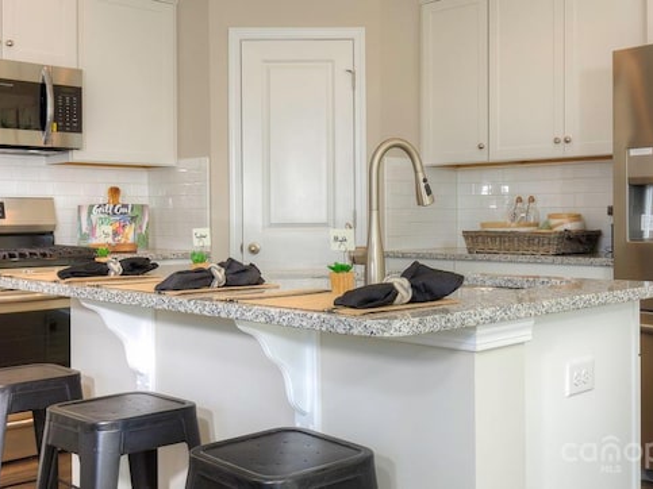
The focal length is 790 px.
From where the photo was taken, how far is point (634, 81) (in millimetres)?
3208

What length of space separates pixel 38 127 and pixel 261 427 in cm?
251

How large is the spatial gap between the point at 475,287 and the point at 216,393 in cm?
85

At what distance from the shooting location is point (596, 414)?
6.46ft

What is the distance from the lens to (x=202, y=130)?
4377 mm

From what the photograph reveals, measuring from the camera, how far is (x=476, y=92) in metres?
4.24

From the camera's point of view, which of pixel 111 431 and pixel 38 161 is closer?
pixel 111 431

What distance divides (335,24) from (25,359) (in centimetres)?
230

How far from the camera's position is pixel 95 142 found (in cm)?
426

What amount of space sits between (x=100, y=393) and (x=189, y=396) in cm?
59

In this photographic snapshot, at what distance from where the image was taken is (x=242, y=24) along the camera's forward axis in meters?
4.30

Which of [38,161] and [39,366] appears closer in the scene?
[39,366]

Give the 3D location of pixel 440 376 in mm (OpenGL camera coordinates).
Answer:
(230, -267, -1597)

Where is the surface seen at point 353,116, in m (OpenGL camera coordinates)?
(0.15, 0.69, -4.30)

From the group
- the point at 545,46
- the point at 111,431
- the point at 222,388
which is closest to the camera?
the point at 111,431

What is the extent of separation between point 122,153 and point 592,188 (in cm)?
252

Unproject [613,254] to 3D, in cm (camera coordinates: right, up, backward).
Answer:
(126, -4, -344)

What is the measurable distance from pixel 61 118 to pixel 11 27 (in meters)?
0.48

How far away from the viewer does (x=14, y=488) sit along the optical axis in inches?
129

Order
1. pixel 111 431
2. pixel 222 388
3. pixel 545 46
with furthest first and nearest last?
1. pixel 545 46
2. pixel 222 388
3. pixel 111 431

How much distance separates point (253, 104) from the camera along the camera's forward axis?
4323mm

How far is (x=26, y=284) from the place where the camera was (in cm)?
243

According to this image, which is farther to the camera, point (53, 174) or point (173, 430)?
point (53, 174)
